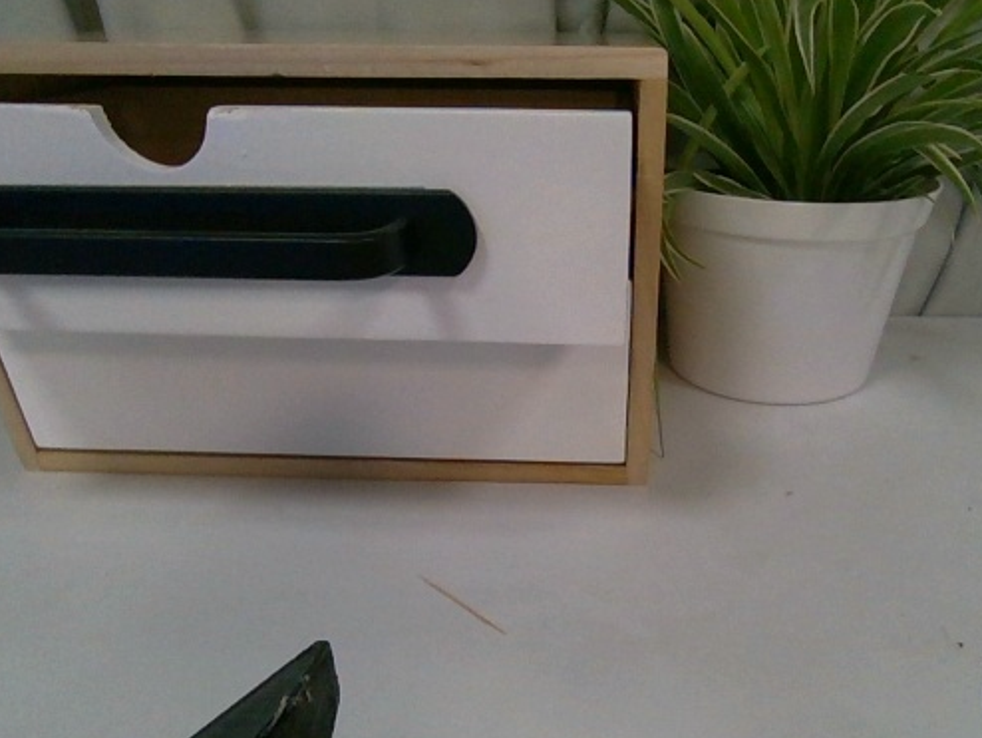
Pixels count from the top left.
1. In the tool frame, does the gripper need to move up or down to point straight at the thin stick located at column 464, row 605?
You'd move down.
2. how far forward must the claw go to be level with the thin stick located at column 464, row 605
Roughly 19.8 centimeters ahead of the tips.
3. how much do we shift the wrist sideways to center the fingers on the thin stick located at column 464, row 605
That's 6.0 centimeters to the left.
